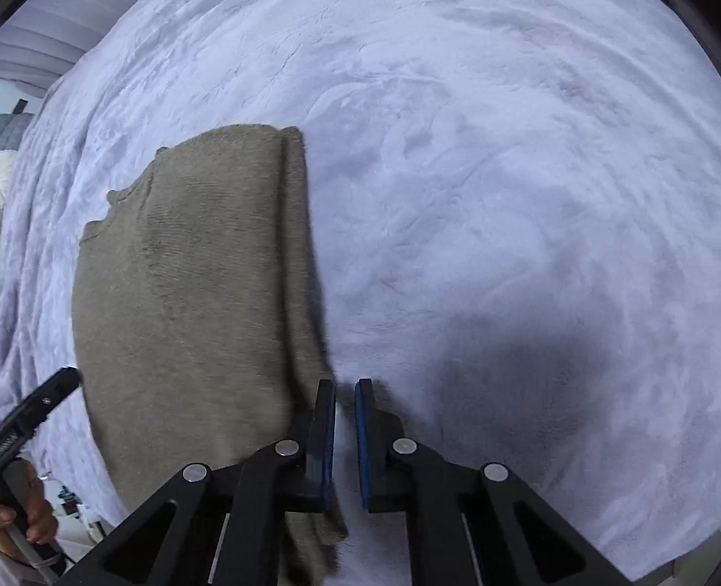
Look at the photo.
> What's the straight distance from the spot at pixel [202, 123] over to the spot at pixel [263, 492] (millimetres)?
238
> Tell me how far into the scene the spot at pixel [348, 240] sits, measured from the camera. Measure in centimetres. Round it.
13
